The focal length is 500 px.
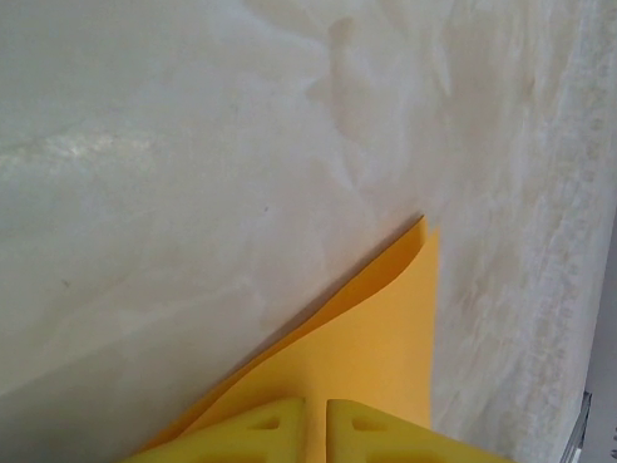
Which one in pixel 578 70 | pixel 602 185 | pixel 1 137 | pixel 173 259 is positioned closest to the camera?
pixel 1 137

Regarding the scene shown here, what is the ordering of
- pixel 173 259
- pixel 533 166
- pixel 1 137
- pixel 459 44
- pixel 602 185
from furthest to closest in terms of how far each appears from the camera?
pixel 602 185 > pixel 533 166 > pixel 459 44 > pixel 173 259 > pixel 1 137

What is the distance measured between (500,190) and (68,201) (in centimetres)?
16.7

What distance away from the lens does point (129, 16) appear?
61 millimetres

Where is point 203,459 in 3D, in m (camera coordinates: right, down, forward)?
(-0.015, 0.033, 0.070)

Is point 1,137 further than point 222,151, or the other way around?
point 222,151

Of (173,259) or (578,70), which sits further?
(578,70)

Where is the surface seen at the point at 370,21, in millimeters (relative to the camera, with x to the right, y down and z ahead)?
(13, -43, 102)

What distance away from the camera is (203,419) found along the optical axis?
0.081 m

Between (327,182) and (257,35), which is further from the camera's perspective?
(327,182)

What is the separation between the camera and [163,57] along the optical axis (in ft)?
0.215

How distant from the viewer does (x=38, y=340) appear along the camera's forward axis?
0.058 metres

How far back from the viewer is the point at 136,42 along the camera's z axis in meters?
0.062

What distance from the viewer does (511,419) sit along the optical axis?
273mm

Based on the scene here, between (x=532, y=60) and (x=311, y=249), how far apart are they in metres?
0.149

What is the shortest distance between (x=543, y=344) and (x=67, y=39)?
0.326 meters

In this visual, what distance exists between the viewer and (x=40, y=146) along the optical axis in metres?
0.055

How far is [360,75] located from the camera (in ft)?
0.336

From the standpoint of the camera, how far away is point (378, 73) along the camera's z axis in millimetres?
108

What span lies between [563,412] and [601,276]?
148 mm

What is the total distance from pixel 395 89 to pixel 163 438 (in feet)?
0.284

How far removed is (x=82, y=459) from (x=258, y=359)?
0.110 feet

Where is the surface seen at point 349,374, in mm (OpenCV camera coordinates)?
(9, 32, 111)
